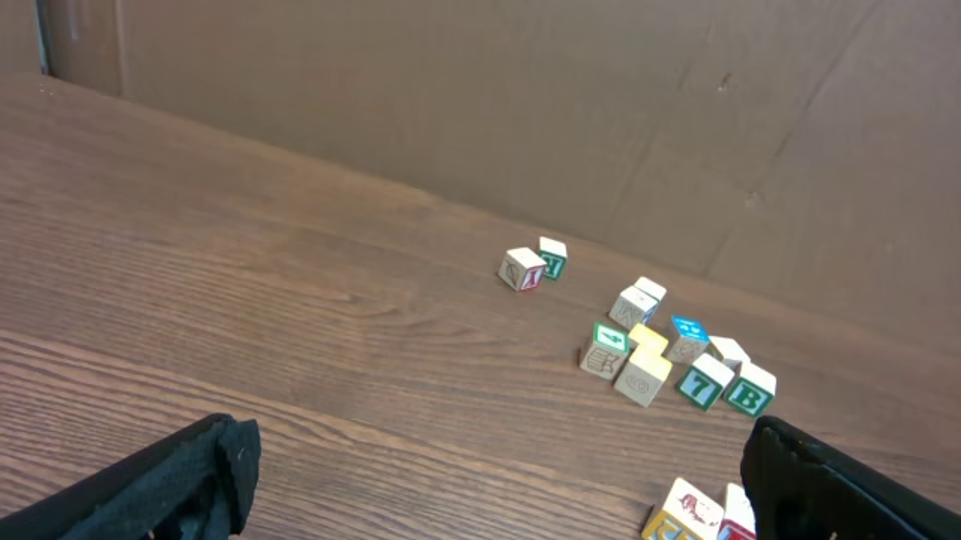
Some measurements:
check: width of the white acorn cube seen at (521,267) < 8cm? (yes/no) Yes
